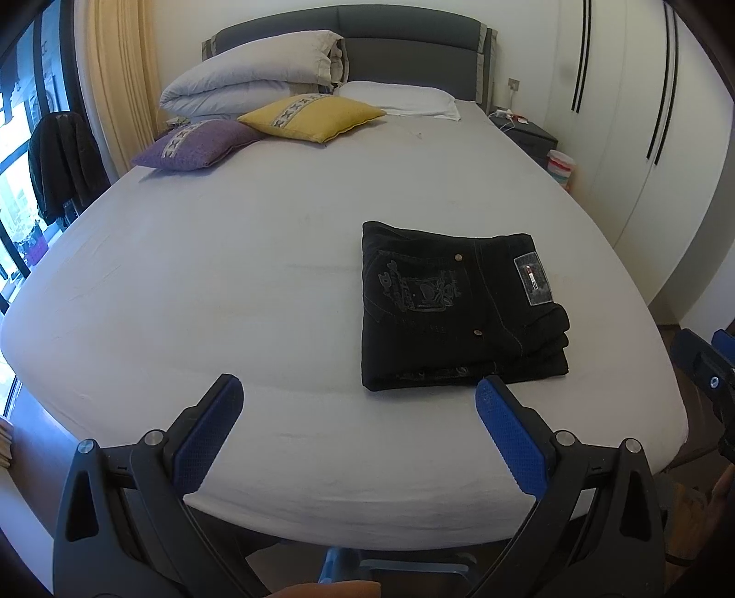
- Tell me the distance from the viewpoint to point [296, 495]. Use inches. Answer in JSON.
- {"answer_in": 7.6}
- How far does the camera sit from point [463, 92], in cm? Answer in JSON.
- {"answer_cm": 167.1}
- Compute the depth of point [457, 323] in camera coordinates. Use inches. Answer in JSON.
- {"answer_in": 10.8}
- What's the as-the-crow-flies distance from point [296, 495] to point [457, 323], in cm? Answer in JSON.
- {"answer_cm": 21.8}
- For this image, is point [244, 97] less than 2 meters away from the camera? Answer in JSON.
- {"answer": true}
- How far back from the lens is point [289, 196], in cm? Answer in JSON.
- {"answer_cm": 54.6}
